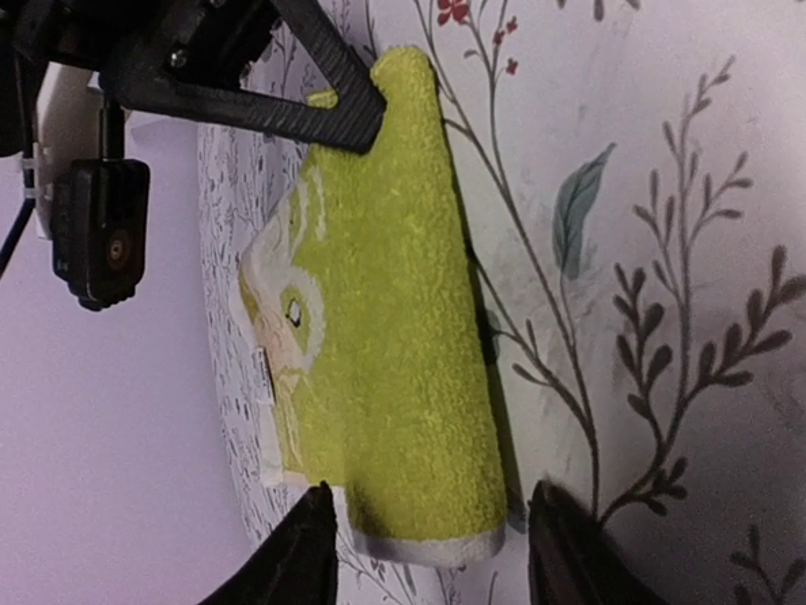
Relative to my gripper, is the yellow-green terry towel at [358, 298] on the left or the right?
For the yellow-green terry towel at [358, 298], it's left.
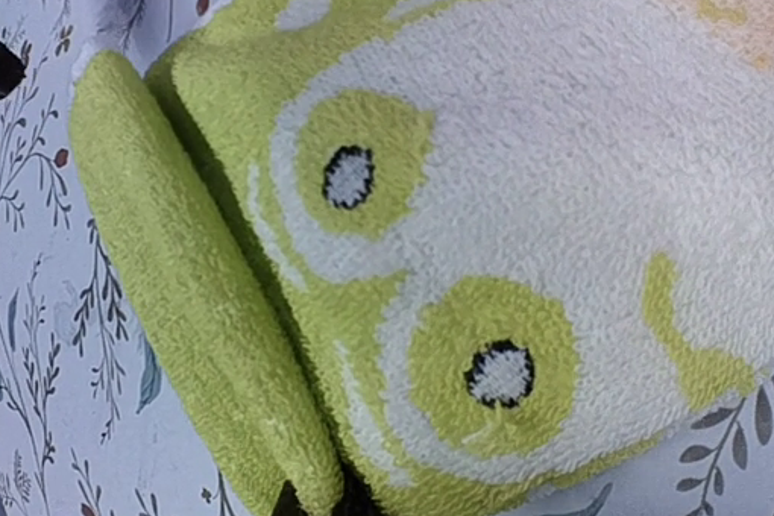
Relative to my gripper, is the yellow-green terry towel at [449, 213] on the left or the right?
For the yellow-green terry towel at [449, 213], it's right.
